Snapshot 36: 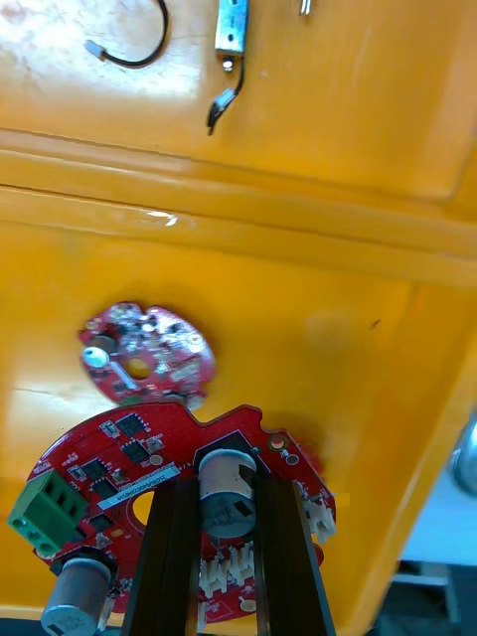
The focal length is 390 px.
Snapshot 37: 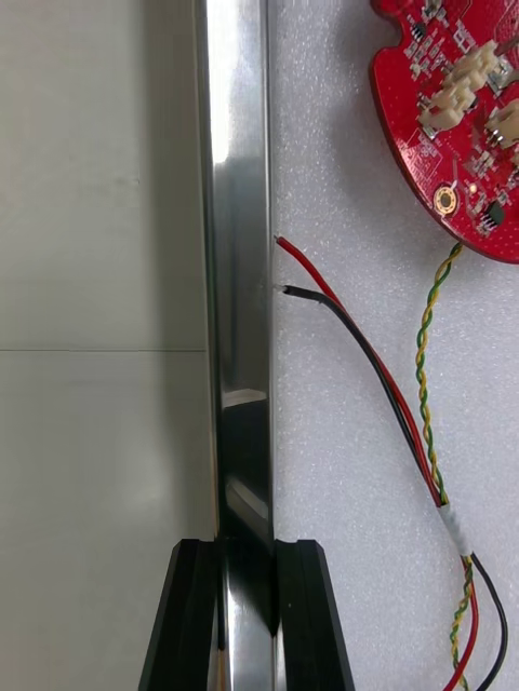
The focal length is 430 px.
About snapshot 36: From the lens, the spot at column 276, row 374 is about 27.8 centimetres away.
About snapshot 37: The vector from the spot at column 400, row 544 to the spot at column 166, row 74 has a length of 16.9 centimetres.
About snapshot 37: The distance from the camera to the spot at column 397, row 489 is 15.1 centimetres.
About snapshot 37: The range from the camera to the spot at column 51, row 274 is 10.9 centimetres.
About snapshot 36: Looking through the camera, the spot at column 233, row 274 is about 24.9 centimetres away.
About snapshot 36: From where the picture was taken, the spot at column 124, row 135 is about 21.9 centimetres away.
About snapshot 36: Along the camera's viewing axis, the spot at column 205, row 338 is 25.9 centimetres out.
